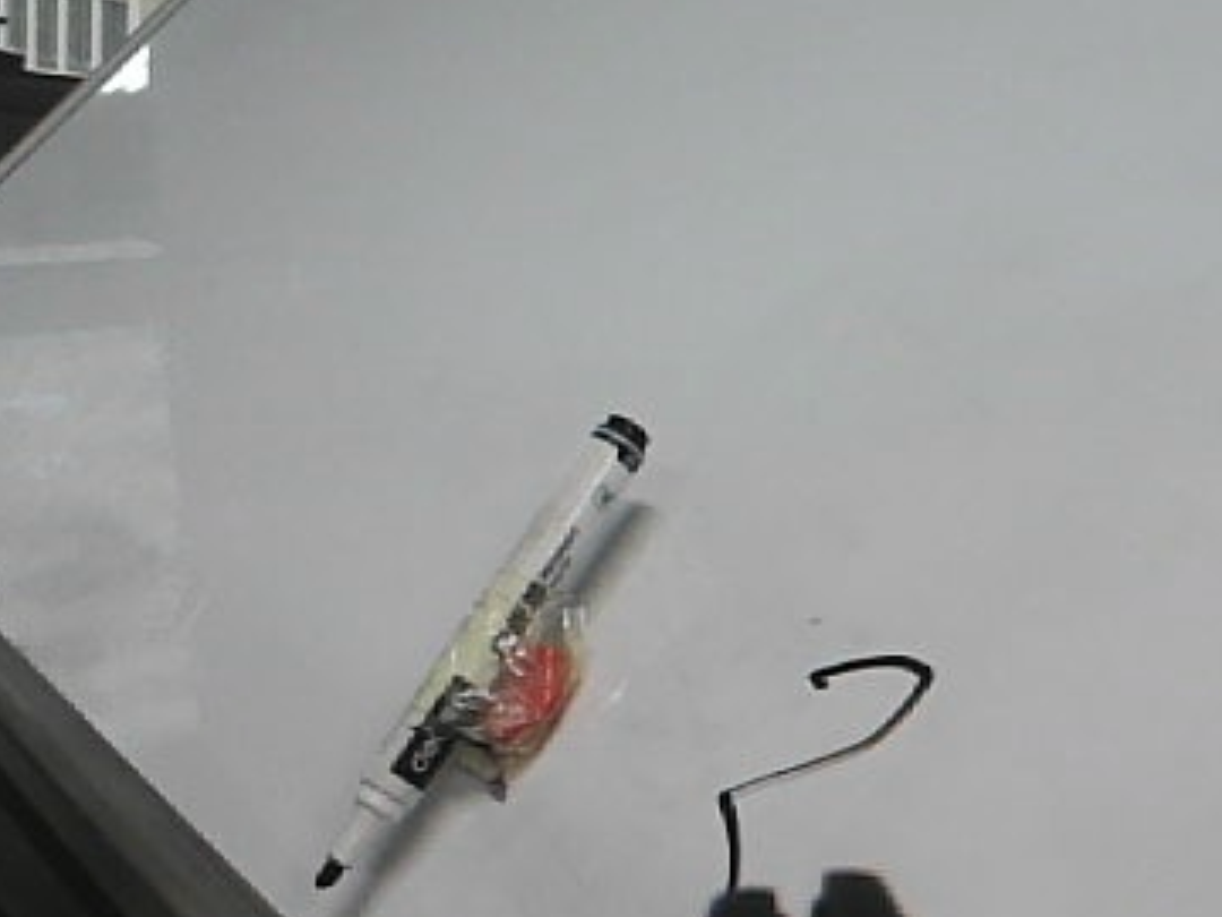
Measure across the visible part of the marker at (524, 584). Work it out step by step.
Actual size ~ 13.5 cm
Edges: (335, 881), (629, 420)
Size in pixels = sqrt((629 - 335)**2 + (881 - 420)**2) = 547 px
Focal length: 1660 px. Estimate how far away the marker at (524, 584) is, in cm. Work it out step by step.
Distance from the camera = focal length * actual size / size in pixels = 1660 * 13.5 / 547 = 41.0 cm
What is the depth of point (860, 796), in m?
0.358
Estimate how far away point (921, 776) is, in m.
0.354
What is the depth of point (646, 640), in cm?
42.0
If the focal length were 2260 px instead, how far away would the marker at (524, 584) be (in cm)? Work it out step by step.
Distance from the camera = focal length * actual size / size in pixels = 2260 * 13.5 / 547 = 55.8 cm
